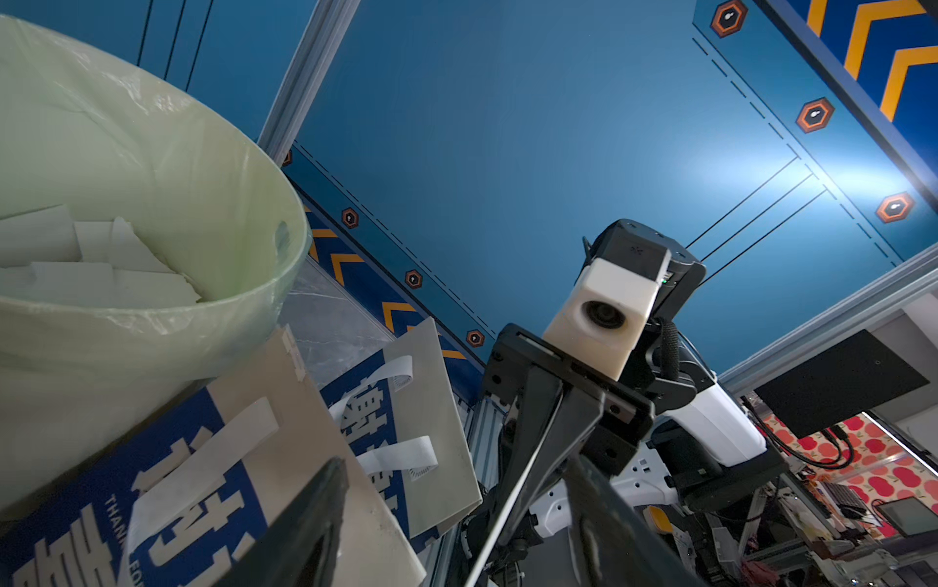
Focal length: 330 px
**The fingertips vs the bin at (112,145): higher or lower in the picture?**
lower

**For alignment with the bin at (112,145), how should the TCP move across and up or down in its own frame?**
13.2 inches to the left, 2.4 inches up

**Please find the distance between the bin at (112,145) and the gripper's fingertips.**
17.3 inches

